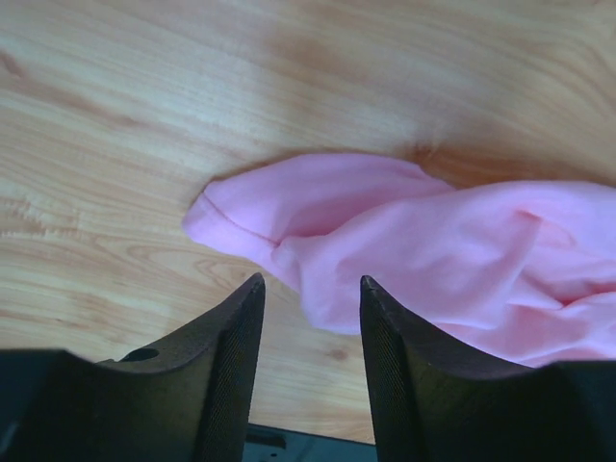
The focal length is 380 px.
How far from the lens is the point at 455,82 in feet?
0.623

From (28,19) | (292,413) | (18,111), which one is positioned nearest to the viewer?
(28,19)

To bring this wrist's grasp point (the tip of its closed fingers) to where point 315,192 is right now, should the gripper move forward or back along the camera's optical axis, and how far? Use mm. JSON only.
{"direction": "forward", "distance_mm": 68}

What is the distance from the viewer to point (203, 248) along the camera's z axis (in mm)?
239

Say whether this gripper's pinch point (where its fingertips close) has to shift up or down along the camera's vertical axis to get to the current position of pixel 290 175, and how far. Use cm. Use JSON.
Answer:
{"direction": "up", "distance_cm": 5.3}

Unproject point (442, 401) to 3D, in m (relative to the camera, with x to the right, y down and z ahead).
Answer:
(0.019, 0.025, 0.055)

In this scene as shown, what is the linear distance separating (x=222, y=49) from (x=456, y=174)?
0.469ft

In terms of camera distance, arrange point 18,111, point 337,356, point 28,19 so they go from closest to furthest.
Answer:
point 28,19 → point 18,111 → point 337,356

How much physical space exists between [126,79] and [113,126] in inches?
1.05

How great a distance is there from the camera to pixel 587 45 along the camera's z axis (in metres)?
0.183

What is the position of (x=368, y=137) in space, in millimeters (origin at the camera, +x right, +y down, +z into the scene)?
(29, -52, 204)

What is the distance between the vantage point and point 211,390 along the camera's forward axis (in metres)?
0.072

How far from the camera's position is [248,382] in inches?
4.42

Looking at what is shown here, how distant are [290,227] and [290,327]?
0.308ft

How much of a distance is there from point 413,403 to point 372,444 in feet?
1.176

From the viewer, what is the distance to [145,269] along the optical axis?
24.6 cm

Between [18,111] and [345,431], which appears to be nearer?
[18,111]

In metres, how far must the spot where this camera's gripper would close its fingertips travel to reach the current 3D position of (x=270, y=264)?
0.089

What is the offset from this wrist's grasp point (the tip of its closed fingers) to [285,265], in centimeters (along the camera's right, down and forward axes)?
(-1.6, -0.2, 7.2)

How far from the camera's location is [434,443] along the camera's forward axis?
0.063m

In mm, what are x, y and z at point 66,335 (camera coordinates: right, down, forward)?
(-185, 76, 277)

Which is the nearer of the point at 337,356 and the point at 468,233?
the point at 468,233

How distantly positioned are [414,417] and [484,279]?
0.541 feet

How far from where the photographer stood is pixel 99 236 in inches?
9.10

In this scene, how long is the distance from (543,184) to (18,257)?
0.316m

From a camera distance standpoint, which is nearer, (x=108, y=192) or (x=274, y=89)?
(x=274, y=89)

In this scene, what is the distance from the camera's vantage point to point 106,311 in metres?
0.265
